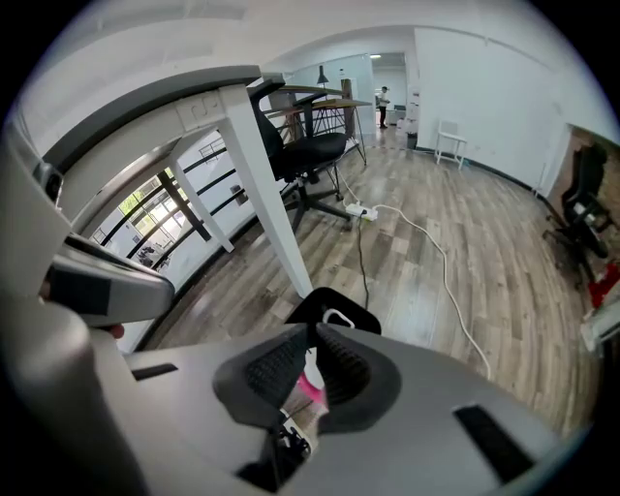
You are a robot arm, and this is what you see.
Prompt: I'd like to know the distance between pixel (246, 130) and pixel (433, 326). (in cm)
Response: around 86.4 cm

Prompt: Estimate depth: pixel (368, 300). (in cm)
Response: around 61.2 cm

Prompt: I'd like to know the distance between pixel (200, 170) and pixel (389, 294). (in cm)
Response: around 136.2 cm

Prompt: For this image, determine the depth of pixel (246, 130). (in cm)
Response: around 19.5 cm

Prompt: What distance is there between pixel (302, 241) and pixel (214, 299), in cm?
Response: around 65.2 cm

Prompt: Camera-wise, pixel (200, 170) or pixel (389, 294), which is closer?
Response: pixel (389, 294)

Prompt: Give me the depth of pixel (302, 241). (in cm)
Response: around 92.7 cm

